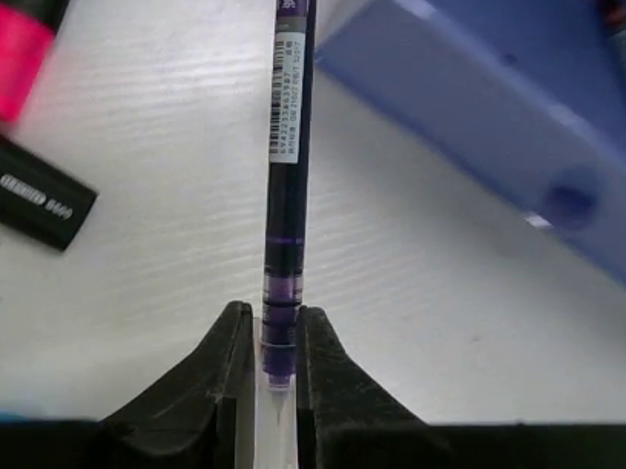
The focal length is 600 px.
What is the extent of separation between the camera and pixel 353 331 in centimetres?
23.9

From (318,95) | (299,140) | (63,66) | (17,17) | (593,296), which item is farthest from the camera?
(593,296)

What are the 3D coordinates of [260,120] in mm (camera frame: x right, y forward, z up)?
(-20, 228, 43)

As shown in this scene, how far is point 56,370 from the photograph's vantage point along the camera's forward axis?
20.4 centimetres

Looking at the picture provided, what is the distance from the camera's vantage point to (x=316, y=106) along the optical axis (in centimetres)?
23.5

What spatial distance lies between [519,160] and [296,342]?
12.8 cm

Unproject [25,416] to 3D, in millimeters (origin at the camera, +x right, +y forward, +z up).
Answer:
(-98, 200, -62)

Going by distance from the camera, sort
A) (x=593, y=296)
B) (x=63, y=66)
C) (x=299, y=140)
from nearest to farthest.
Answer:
(x=299, y=140) → (x=63, y=66) → (x=593, y=296)

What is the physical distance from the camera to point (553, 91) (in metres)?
0.266

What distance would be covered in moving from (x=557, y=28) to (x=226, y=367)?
23.5cm

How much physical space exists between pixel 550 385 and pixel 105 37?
23.3 cm

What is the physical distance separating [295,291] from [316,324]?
17 millimetres

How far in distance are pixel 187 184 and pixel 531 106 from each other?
0.390 ft

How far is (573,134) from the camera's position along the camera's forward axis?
0.180 m

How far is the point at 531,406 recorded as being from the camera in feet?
0.871

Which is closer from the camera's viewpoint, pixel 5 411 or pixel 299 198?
pixel 299 198

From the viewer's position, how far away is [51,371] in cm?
20.4

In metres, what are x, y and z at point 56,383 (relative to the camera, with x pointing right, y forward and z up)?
(-0.089, 0.204, -0.052)

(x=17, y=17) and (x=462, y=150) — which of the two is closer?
(x=17, y=17)

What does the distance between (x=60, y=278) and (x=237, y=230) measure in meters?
0.064

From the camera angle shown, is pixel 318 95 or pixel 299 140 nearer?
pixel 299 140

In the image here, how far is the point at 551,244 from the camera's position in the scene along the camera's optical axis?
0.883 feet

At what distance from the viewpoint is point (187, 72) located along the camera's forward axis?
22.0 cm
